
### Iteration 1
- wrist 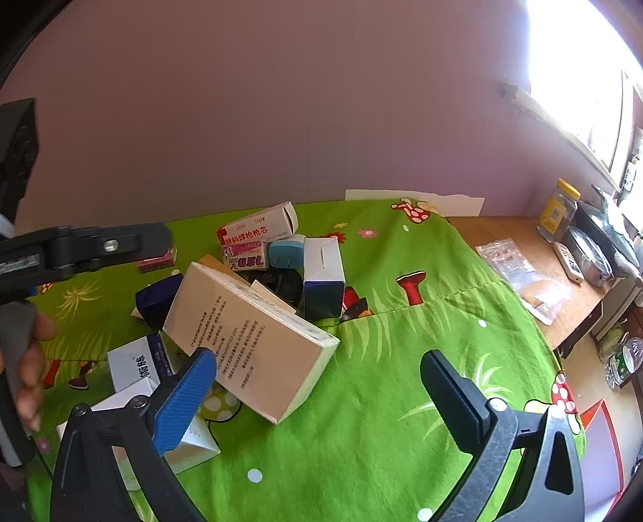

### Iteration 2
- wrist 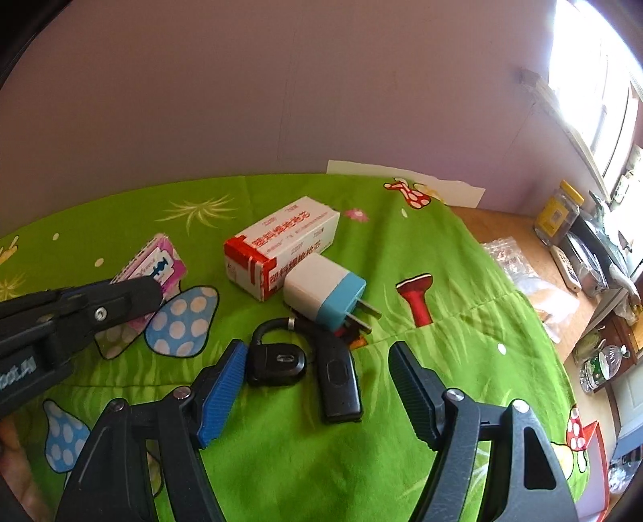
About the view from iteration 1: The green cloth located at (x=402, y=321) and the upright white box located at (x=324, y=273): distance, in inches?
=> Around 3.3 inches.
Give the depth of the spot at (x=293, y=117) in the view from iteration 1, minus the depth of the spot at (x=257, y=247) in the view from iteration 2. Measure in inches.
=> 4.9 inches.
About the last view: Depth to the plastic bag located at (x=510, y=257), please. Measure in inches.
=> Around 10.9 inches.
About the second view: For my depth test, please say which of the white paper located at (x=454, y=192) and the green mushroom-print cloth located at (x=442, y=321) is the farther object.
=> The white paper.
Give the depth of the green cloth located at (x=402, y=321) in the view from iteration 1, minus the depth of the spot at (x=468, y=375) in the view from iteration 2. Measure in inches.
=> 2.9 inches.
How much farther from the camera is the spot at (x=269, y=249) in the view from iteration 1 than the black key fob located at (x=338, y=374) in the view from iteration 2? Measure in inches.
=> 4.5 inches.
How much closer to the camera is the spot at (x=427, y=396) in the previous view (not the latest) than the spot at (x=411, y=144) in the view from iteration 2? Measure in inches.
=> 4.3 inches.
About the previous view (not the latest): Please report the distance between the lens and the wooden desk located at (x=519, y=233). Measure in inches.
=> Around 15.8 inches.
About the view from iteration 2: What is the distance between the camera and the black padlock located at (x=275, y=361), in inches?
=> Around 4.4 inches.
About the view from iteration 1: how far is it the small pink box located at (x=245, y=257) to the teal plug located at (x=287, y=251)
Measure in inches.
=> Around 1.6 inches.
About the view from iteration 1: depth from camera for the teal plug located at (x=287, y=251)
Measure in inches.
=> Around 8.7 inches.
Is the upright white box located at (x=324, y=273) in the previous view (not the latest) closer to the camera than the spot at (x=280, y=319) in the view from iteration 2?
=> No.
